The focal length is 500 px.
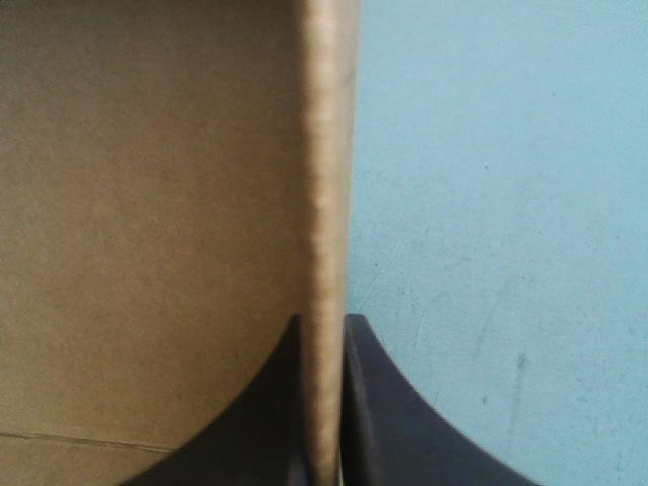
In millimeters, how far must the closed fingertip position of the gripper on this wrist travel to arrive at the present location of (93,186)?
101

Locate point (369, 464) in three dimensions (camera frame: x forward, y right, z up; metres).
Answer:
(0.064, 0.006, -0.031)

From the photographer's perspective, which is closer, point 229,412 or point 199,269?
point 229,412

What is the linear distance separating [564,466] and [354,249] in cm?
19.8

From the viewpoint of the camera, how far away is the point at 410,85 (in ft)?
1.366

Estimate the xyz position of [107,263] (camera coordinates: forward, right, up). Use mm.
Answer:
(177, -75, -16)

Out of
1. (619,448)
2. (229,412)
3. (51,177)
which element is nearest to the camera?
(229,412)

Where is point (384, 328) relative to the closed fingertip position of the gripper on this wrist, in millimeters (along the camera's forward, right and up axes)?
(237, 43, -46)

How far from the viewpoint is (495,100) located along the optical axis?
41.1cm

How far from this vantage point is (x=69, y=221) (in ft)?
0.570

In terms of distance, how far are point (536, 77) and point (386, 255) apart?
198 mm

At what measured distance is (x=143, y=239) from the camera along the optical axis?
0.173 meters

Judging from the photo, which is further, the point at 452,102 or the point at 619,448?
the point at 452,102

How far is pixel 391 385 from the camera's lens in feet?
0.287

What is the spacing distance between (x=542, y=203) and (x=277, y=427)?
36.0cm

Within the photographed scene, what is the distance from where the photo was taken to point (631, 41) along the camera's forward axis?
42.6 centimetres

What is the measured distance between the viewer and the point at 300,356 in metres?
0.096

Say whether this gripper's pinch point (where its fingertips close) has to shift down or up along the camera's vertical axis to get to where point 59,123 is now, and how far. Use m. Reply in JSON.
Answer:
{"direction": "up", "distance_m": 0.064}

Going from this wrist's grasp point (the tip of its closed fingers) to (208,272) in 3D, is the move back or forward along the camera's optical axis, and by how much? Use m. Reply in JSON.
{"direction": "forward", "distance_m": 0.051}

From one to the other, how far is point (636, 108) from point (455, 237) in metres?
0.187

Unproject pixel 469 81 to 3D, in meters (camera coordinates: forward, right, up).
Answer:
(0.417, 0.121, 0.114)

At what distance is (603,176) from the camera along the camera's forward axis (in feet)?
1.282

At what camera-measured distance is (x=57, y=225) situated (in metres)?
0.174

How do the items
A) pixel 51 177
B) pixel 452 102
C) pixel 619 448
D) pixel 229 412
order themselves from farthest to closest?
pixel 452 102 → pixel 619 448 → pixel 51 177 → pixel 229 412

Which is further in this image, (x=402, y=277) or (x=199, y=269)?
(x=402, y=277)

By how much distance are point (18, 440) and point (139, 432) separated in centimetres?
5.1

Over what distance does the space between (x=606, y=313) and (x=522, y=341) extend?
65 mm
